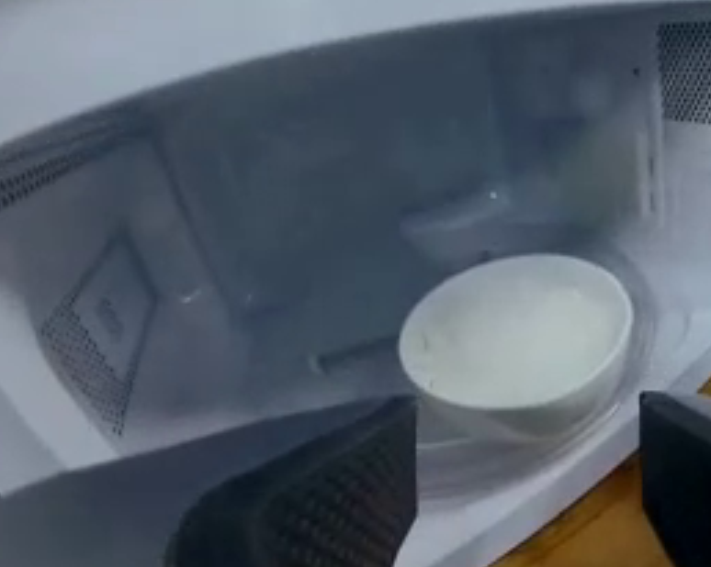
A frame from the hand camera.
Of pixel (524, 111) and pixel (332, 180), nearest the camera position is pixel (524, 111).
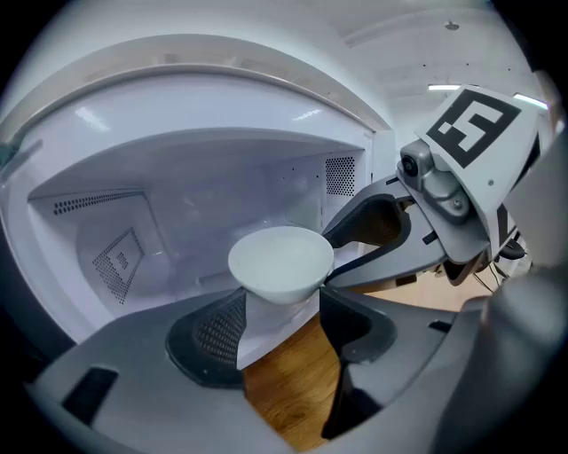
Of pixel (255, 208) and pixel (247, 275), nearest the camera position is pixel (247, 275).
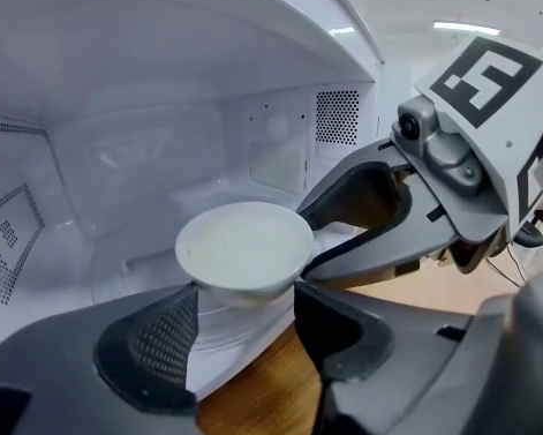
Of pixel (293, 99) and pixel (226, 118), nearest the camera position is pixel (293, 99).
